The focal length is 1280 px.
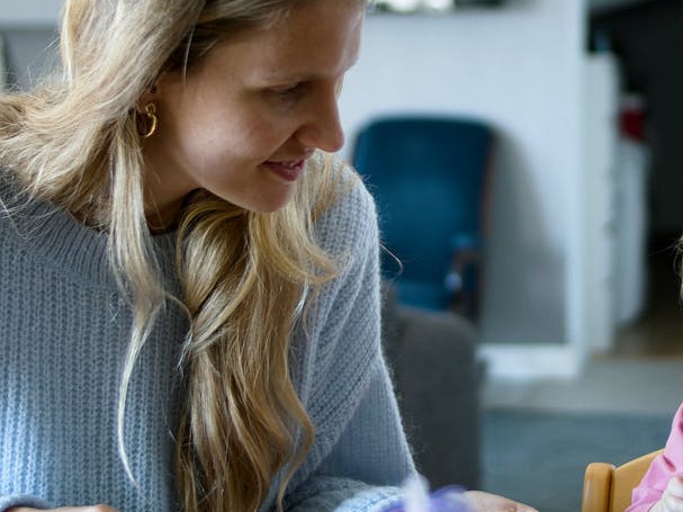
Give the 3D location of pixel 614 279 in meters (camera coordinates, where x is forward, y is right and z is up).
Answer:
(6.02, 1.30, -0.11)

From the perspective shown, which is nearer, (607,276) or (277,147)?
(277,147)

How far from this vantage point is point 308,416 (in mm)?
1284

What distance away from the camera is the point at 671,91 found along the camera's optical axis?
28.8 feet

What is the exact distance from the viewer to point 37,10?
5207 millimetres

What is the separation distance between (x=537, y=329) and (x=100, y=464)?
163 inches

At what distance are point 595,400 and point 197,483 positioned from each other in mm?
3559

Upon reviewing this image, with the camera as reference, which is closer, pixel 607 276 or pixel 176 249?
pixel 176 249

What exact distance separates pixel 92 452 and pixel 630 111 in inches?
210

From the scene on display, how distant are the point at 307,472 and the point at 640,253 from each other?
206 inches

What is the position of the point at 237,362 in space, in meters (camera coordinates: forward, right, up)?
(1.24, -0.10, -0.10)

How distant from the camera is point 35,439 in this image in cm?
122

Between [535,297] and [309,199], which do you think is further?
[535,297]

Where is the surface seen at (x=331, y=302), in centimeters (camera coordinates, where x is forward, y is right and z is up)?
(131, -1, -5)

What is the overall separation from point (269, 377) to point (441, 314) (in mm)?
1770

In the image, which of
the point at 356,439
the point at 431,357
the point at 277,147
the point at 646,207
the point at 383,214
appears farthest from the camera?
the point at 646,207

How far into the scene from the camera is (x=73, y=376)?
1.24 meters

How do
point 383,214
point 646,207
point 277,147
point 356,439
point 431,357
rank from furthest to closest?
1. point 646,207
2. point 383,214
3. point 431,357
4. point 356,439
5. point 277,147

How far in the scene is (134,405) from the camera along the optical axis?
1.25 meters

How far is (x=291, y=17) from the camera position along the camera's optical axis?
43.1 inches

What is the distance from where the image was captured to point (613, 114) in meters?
5.61

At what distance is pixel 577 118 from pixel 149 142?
3.98 metres

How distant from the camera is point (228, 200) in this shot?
1.21 metres
